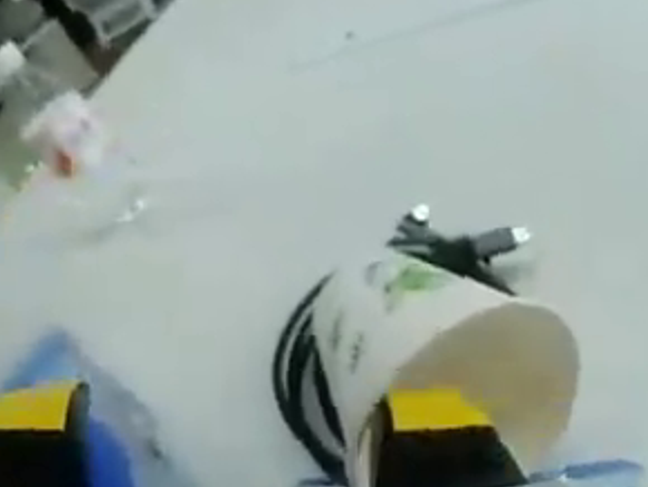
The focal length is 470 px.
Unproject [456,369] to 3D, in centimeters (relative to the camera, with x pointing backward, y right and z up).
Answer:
(-11.0, 3.3, -3.1)

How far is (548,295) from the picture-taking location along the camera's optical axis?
0.182 m

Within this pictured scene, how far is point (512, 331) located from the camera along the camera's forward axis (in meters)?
0.110

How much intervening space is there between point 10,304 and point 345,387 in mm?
392

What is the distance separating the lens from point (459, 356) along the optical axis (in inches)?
4.29

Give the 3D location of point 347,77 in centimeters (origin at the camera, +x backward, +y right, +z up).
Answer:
(-36.2, 2.2, 13.1)

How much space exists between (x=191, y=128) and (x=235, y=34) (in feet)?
0.671

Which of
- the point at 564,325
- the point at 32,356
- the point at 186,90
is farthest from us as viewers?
the point at 186,90

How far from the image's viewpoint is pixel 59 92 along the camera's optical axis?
1.014 feet

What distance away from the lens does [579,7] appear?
0.922 ft

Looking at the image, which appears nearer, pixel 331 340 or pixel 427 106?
pixel 331 340

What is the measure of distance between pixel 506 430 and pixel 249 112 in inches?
13.54

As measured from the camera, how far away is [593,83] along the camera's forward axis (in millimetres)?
237

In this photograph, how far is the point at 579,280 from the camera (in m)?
0.178

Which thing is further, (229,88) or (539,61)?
(229,88)

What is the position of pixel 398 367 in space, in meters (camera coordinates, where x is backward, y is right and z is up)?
(-0.107, 0.018, -0.029)

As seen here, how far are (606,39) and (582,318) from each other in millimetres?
195

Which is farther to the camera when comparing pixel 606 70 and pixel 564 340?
pixel 606 70

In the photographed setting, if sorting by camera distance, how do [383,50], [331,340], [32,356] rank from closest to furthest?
1. [331,340]
2. [32,356]
3. [383,50]

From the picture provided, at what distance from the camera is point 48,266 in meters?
0.391

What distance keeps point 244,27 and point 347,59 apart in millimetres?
248

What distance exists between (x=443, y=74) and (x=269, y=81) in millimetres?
180

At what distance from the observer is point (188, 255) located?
0.307 metres
